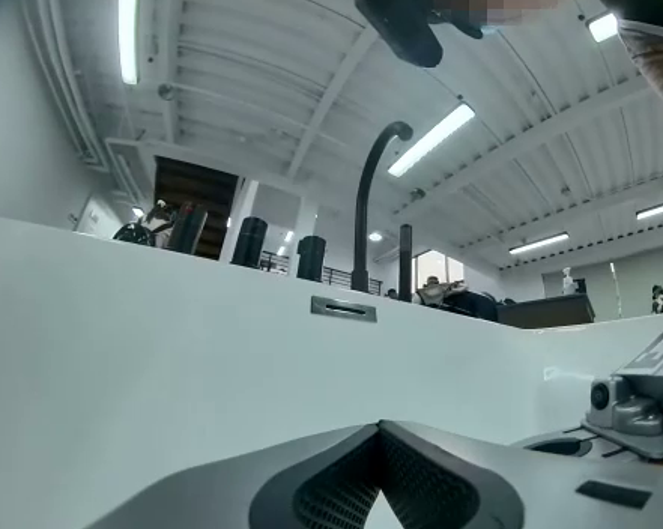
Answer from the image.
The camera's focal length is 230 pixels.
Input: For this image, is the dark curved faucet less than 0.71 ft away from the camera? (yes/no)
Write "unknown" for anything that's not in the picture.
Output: No
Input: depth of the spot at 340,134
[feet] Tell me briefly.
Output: Maybe 8.9 ft.
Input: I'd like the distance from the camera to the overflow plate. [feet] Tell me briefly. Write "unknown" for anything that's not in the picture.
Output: Around 1.1 ft.
